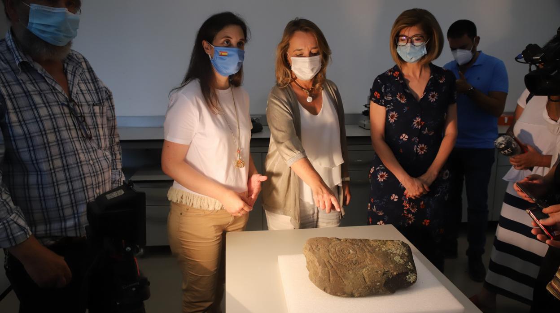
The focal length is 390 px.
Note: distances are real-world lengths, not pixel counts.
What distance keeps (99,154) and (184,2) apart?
75.5 inches

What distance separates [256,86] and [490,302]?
2.10m

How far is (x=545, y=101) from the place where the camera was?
1668mm

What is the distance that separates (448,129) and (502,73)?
0.91 m

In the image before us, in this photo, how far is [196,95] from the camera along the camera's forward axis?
1.35 metres

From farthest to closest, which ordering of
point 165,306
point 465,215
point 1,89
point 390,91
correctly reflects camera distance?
point 465,215
point 165,306
point 390,91
point 1,89

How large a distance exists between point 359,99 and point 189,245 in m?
2.16

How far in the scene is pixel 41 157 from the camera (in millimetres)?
1129

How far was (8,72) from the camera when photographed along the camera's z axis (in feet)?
3.62

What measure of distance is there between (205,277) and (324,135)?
702 mm

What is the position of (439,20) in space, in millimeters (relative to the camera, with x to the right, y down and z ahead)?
(1270, -1085, 3088)

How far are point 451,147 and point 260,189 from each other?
2.85ft

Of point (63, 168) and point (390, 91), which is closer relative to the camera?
point (63, 168)

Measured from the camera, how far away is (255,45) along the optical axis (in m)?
2.98

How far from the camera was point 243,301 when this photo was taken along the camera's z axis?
1.04 meters

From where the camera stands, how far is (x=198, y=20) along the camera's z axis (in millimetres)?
2889

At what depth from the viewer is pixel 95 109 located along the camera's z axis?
132 centimetres

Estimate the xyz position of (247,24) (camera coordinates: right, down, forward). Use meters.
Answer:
(-0.24, -1.00, 2.94)

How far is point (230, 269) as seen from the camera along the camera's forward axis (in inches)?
47.2

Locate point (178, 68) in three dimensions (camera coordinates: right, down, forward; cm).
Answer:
(-77, -67, 296)

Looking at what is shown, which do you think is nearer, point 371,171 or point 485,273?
point 371,171

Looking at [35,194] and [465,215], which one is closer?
[35,194]

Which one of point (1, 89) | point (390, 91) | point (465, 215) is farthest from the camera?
point (465, 215)
